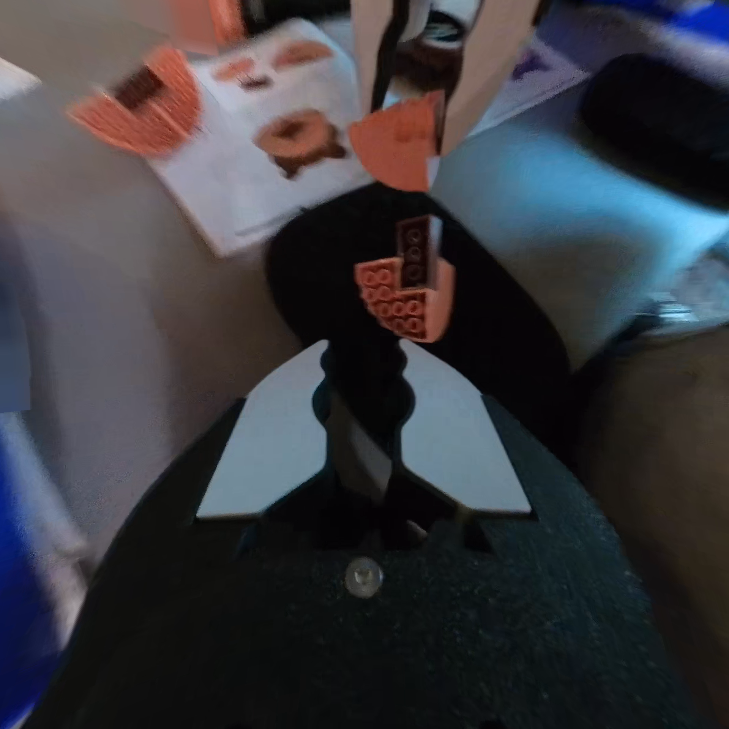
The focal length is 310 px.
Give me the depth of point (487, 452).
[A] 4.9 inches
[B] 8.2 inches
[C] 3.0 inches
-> C
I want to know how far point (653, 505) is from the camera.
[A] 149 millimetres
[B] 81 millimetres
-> A
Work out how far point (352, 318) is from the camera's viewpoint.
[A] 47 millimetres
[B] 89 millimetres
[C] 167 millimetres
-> C
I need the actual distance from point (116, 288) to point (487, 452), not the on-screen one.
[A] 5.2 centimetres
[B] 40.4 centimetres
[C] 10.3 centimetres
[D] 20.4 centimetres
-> D
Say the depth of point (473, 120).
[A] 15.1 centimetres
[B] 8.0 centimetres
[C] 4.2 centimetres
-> A
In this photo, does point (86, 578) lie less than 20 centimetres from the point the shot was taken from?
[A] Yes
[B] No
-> A
